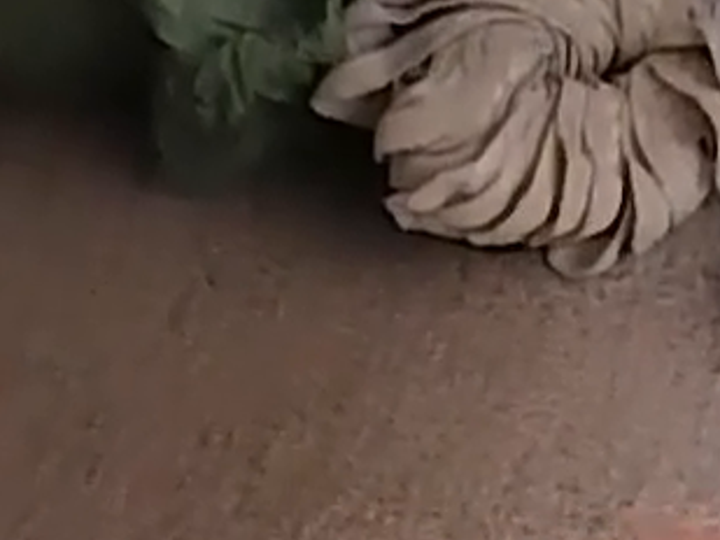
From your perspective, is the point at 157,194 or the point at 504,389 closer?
the point at 504,389

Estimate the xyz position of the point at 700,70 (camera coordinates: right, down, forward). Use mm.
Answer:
(298, -175, 1368)

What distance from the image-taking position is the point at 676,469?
116.2 cm

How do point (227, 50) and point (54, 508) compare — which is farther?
point (227, 50)

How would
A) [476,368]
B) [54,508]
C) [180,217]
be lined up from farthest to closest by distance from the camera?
[180,217]
[476,368]
[54,508]

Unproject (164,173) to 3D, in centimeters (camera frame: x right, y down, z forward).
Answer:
(-17.3, -8.7, 144.8)

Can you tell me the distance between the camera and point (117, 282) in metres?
1.331

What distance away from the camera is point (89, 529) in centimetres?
111.0

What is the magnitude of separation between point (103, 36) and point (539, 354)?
1.589ft

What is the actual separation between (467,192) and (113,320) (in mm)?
300

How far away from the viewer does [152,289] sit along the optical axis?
1328 millimetres

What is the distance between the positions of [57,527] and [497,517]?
0.302 meters

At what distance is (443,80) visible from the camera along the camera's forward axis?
1295 millimetres

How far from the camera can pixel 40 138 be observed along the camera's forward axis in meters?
1.496

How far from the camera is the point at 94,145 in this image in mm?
1475

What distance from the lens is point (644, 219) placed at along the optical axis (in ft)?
4.265

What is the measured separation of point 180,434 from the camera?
1.182 m

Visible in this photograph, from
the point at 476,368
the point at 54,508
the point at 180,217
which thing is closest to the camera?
the point at 54,508

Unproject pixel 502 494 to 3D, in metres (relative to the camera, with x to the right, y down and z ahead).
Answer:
(0.102, 0.162, 1.139)

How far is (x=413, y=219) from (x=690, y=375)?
255 mm

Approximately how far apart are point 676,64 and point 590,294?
0.228 m

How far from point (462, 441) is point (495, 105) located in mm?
281

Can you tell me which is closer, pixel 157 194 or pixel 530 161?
pixel 530 161
